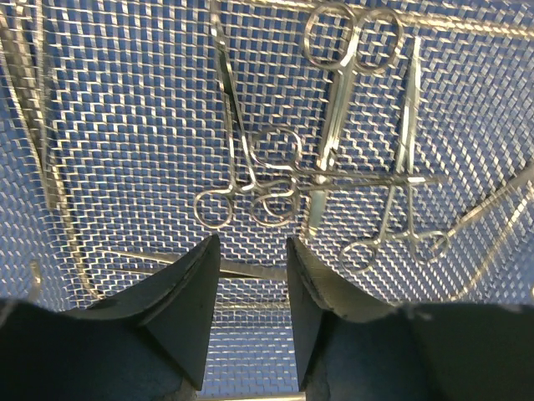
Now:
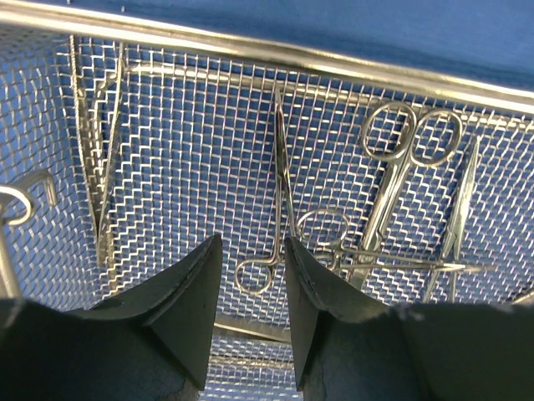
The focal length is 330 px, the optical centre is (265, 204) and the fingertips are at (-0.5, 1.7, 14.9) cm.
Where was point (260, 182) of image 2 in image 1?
[208, 103]
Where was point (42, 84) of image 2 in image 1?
out of view
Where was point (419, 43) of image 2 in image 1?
out of view
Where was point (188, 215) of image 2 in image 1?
[138, 147]
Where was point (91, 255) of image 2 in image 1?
[41, 202]
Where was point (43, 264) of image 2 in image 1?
out of view
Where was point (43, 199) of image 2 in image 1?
out of view
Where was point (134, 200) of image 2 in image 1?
[79, 134]
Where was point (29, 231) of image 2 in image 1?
out of view
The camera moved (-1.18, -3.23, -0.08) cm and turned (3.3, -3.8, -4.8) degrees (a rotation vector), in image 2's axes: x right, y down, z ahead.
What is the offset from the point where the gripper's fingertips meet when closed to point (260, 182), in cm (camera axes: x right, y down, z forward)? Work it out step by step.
Same point in image 1: (208, 103)
Lens distortion: small
With the camera's turn undone = (208, 103) rotated by (-3.3, 3.8, 4.8) degrees = (239, 121)
Shift in y = 121 - 182 = -61 px
Pixels from centre = 121 - 204 = -83 px
Depth = (focal length · move down - pixels from centre · move ahead) / shift = (330 · (-3.23) - (-83) · (-0.08)) / (-61) = (-1065.9 - 6.64) / (-61) = -1072.54 / (-61) = 17.6 cm
Right of the camera = (x - centre x) · depth / focal length = (260 - 265) · 17.6 / 330 = -0.3 cm
Down from the camera = (y - centre y) · depth / focal length = (182 - 204) · 17.6 / 330 = -1.2 cm
From the fingertips = (right, down, depth) - fingertips = (-0.3, -1.2, 17.6) - (-0.5, 1.7, 14.9) = (0.2, -2.9, 2.7) cm
Between the fingers? no
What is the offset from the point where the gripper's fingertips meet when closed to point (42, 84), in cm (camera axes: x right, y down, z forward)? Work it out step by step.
Same point in image 1: out of view, so can't triangulate
Depth by eye ≈ 14.0 cm
Right of the camera ≈ -9.6 cm
Down from the camera ≈ -5.2 cm
From the fingertips = (right, down, depth) - fingertips = (-9.6, -5.2, 14.0) - (-0.5, 1.7, 14.9) = (-9.1, -6.9, -0.9) cm
Between the fingers? no
